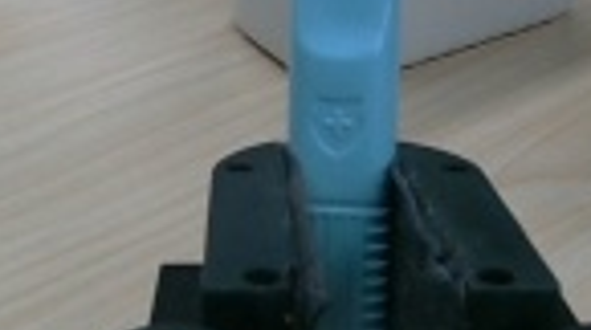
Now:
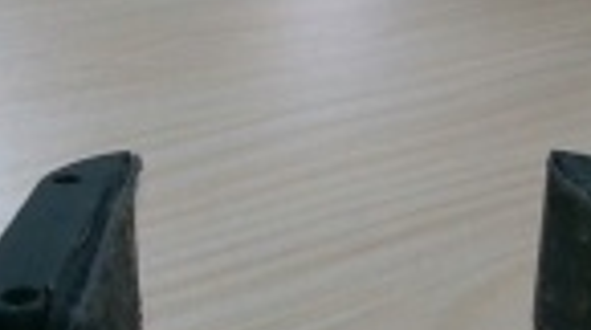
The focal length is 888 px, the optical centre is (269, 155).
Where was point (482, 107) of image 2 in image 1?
[77, 151]
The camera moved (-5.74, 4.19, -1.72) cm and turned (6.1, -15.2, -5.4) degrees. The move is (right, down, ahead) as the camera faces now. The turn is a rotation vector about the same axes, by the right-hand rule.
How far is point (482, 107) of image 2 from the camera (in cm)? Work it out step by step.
Match in image 1: (77, 151)
Lens distortion: small
Without the rotation = (77, 151) rotated by (-6.1, 15.2, 5.4) degrees = (312, 239)
Parallax in x = 312 - 482 = -170 px
Pixels from centre = 312 - 269 = 43 px
Depth = (focal length * move right - pixels from centre * move ahead) / parallax = (888 * (-5.74) - 43 * (-1.72)) / (-170) = (-5097.12 - (-73.96)) / (-170) = -5023.16 / (-170) = 29.5 cm
